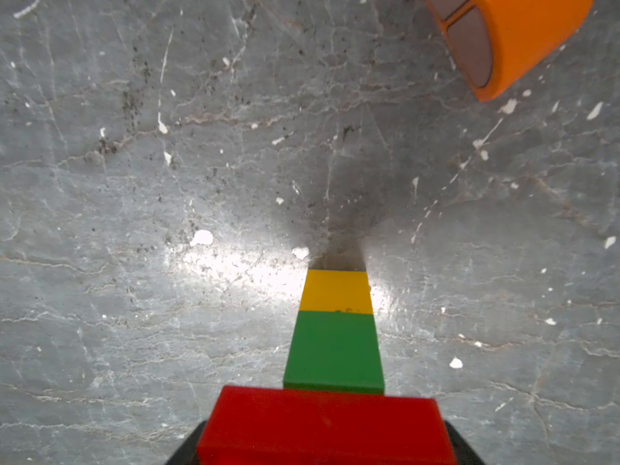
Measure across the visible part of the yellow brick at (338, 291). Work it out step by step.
Actual span: about 3.0 cm
Edges: (304, 290), (369, 293)
Span in pixels = sqrt((369 - 304)^2 + (293 - 290)^2) = 65 px
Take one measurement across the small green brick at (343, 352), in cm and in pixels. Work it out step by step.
Actual span: about 3.2 cm
Edges: (290, 349), (379, 354)
Span in pixels = sqrt((379 - 290)^2 + (354 - 349)^2) = 89 px
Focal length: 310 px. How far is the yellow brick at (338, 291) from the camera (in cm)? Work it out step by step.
Distance = focal length * actual span / span in pixels = 310 * 3.0 / 65 = 14.3 cm
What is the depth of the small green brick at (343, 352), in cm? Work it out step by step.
Distance = focal length * actual span / span in pixels = 310 * 3.2 / 89 = 11.1 cm
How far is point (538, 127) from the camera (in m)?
0.133
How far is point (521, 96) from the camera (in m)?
0.129
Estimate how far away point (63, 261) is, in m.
0.161
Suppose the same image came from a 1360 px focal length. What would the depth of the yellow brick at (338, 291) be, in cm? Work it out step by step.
Distance = focal length * actual span / span in pixels = 1360 * 3.0 / 65 = 62.8 cm
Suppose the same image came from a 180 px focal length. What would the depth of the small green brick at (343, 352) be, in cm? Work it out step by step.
Distance = focal length * actual span / span in pixels = 180 * 3.2 / 89 = 6.5 cm
